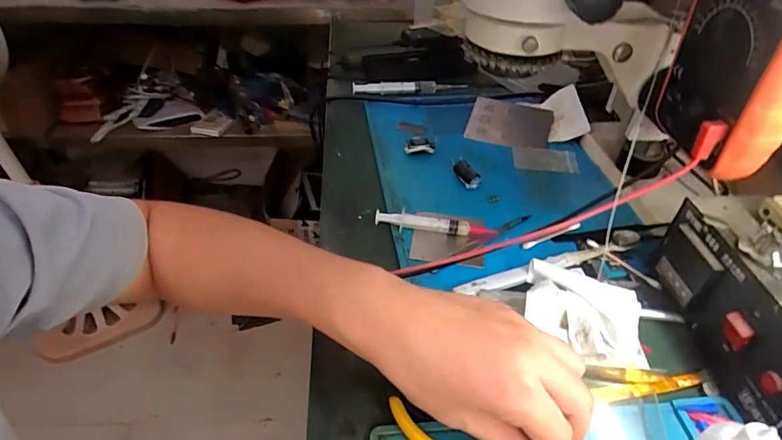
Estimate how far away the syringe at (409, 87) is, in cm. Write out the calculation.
Edge pixels: (352, 89), (467, 87)
Physical size ~ 16.6 cm
Size in the image = sqrt((467 - 352)**2 + (89 - 87)**2) = 115 px
Focal length ~ 460 px
Distance from the camera = focal length * physical size / size in the image = 460 * 16.6 / 115 = 66.4 cm
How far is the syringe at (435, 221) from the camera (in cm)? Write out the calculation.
Edge pixels: (375, 217), (496, 232)
Physical size ~ 11.7 cm
Size in the image = sqrt((496 - 375)**2 + (232 - 217)**2) = 122 px
Distance from the camera = focal length * physical size / size in the image = 460 * 11.7 / 122 = 44.1 cm
